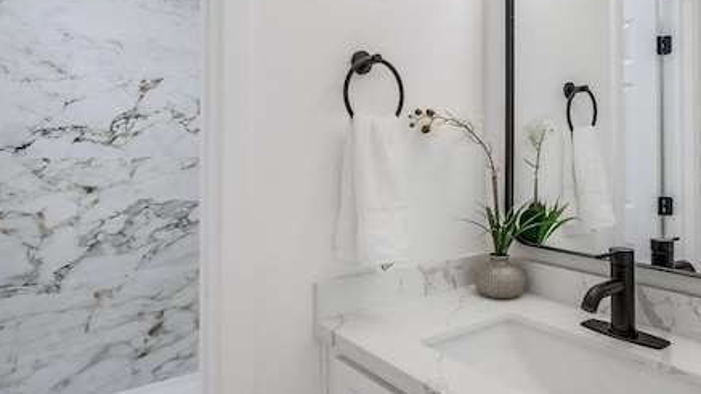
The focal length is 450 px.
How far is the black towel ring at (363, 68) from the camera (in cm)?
106.4
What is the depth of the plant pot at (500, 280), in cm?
118.7
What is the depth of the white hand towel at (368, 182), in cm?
103.1
